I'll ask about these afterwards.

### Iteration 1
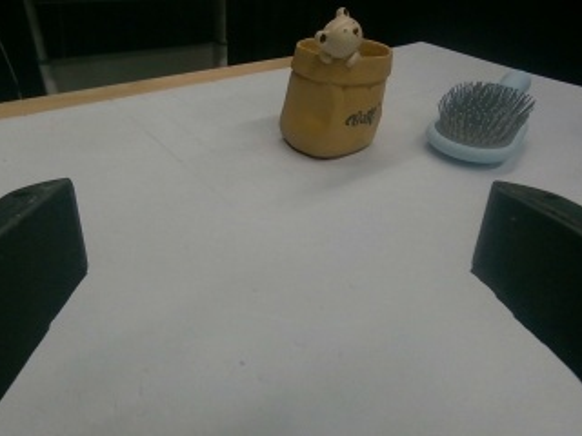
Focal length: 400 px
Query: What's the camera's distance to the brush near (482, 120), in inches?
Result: 13.3 inches.
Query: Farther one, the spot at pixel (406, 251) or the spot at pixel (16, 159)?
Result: The spot at pixel (16, 159).

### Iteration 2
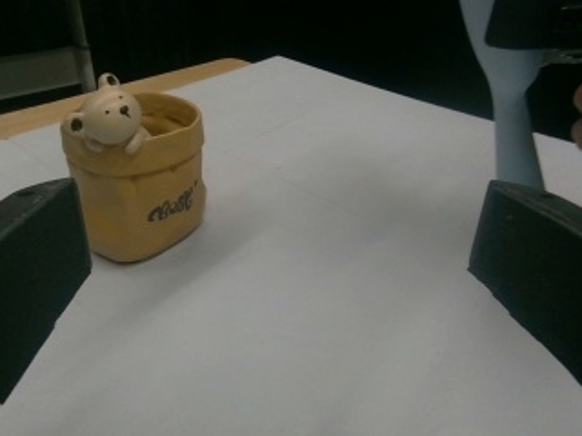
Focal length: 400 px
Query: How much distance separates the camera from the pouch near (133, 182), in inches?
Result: 7.9 inches.
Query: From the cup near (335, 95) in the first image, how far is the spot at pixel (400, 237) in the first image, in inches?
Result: 4.5 inches.
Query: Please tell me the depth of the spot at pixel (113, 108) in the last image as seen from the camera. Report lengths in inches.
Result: 6.8 inches.
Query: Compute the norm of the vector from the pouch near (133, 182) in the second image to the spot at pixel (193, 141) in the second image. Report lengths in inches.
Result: 1.7 inches.
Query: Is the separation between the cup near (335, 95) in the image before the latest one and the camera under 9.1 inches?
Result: No.
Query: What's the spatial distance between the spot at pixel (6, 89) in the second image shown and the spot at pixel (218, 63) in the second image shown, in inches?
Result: 50.0 inches.
